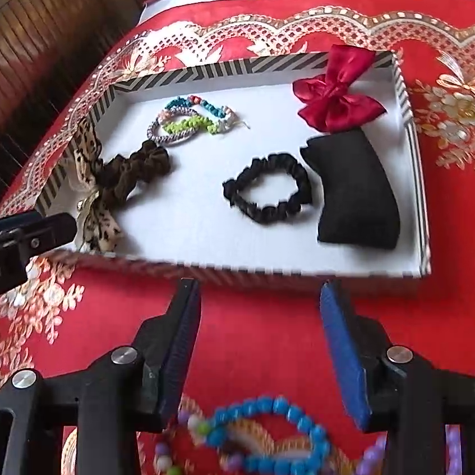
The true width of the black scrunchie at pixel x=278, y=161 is 5.8 centimetres.
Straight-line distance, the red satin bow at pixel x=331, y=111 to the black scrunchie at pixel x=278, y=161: 5.9 centimetres.
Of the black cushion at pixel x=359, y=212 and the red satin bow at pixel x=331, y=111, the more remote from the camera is the red satin bow.
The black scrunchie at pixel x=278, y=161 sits 27.4 centimetres from the camera.
